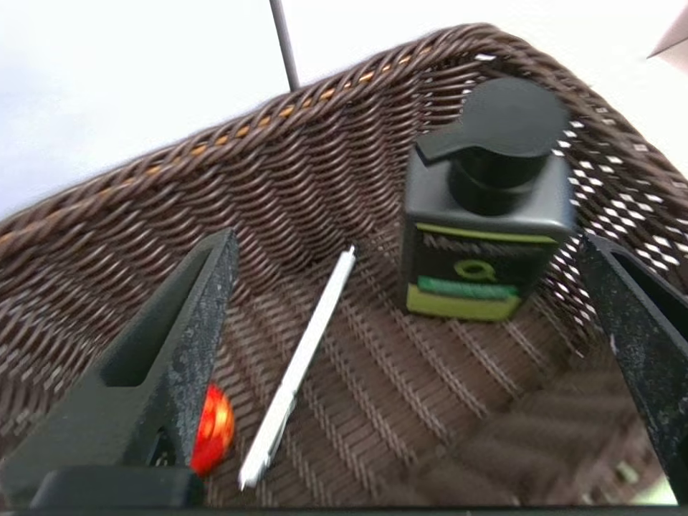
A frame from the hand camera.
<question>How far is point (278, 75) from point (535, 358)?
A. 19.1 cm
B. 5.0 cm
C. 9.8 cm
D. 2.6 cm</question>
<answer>A</answer>
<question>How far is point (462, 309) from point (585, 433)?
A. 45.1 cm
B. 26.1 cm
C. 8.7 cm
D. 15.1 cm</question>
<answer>C</answer>
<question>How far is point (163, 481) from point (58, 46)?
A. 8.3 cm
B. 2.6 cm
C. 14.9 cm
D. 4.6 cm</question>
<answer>C</answer>
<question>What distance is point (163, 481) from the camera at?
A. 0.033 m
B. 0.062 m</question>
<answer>B</answer>
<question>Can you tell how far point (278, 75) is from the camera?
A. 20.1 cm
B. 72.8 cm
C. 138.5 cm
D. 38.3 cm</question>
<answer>A</answer>
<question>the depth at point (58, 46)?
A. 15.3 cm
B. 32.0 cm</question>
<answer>A</answer>
